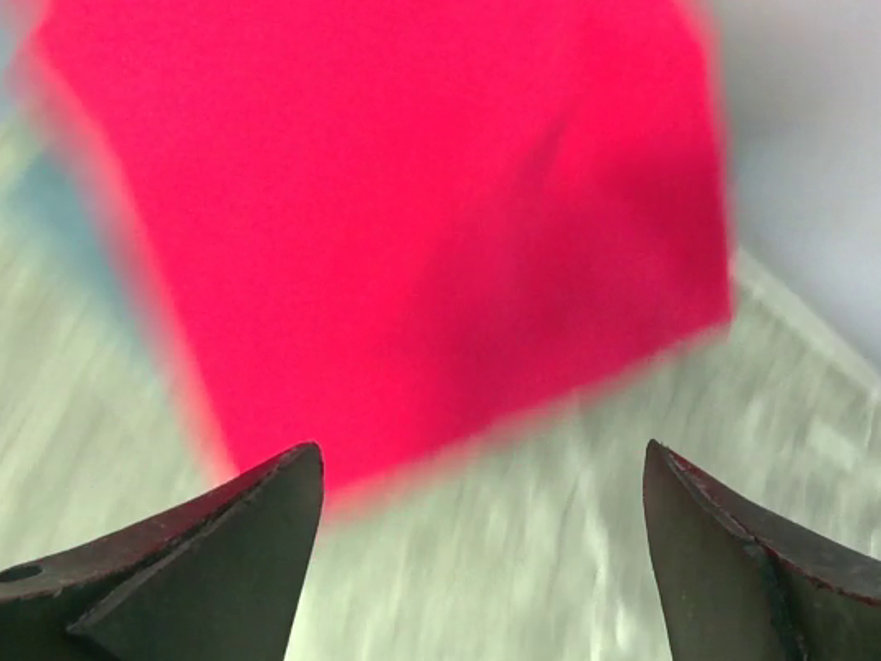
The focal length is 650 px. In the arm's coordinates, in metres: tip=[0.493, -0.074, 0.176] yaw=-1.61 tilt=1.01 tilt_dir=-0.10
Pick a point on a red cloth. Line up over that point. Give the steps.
Red cloth: pixel (415, 303)
Where the gripper would land: (464, 466)
Error right in the image ≈ -0.020 m
Error up in the image ≈ 0.058 m
Image right, in the arm's axes = (cos(yaw), sin(yaw)) = (cos(-1.61), sin(-1.61)) = (-0.039, -0.999)
Image up, in the arm's axes = (-sin(yaw), cos(yaw)) = (0.999, -0.039)
Move = error right × image right + error up × image up = -0.020 × (-0.039, -0.999) + 0.058 × (0.999, -0.039) = (0.059, 0.018) m
Goal = tip + move = (0.493, -0.074) + (0.059, 0.018) = (0.552, -0.056) m
Length of the move = √(0.059² + 0.018²) = 0.062 m
Lined up before moving (within 0.02 m)? 0.062 ≥ 0.02, so no
